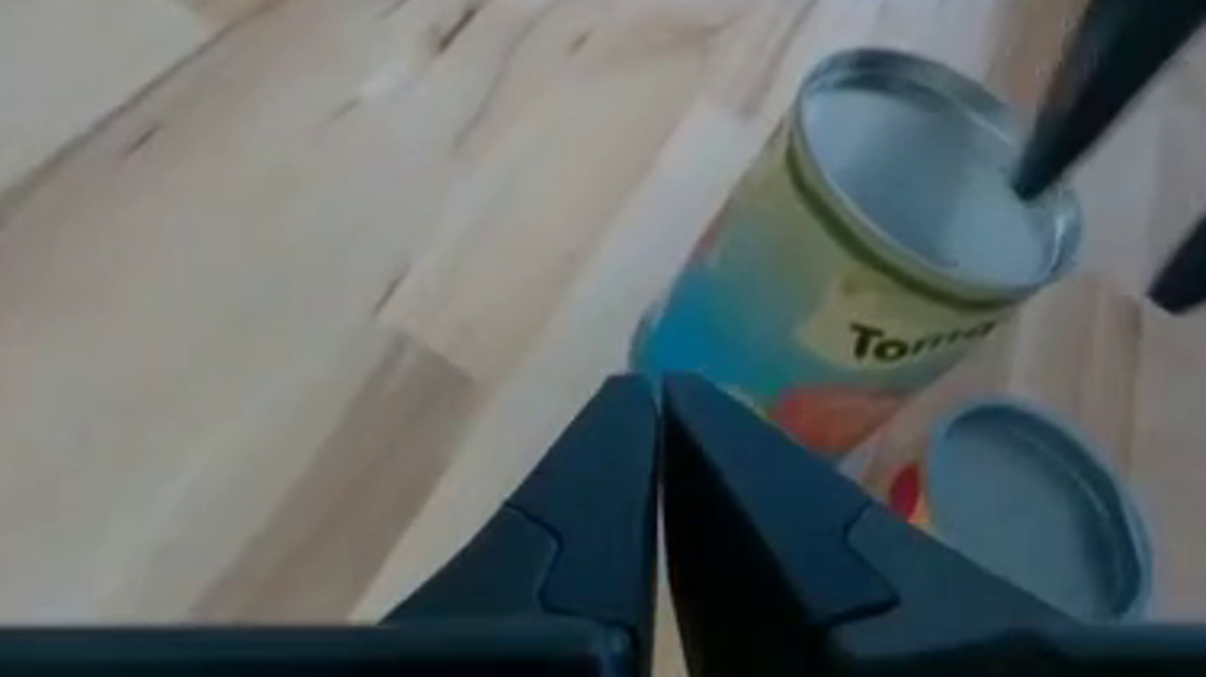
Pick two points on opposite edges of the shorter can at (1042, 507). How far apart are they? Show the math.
True size ≈ 6.1 cm
Edge pixels: (930, 445), (1146, 565)
Size in pixels = √((1146 − 930)² + (565 − 445)²) = 247 px
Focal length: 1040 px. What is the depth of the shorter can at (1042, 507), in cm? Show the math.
Depth = focal length × true size / size in pixels = 1040 × 6.1 / 247 = 25.7 cm
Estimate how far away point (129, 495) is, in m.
0.22
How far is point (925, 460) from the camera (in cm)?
25.8
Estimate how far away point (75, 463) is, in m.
0.22
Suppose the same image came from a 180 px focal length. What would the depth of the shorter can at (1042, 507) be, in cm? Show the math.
Depth = focal length × true size / size in pixels = 180 × 6.1 / 247 = 4.4 cm
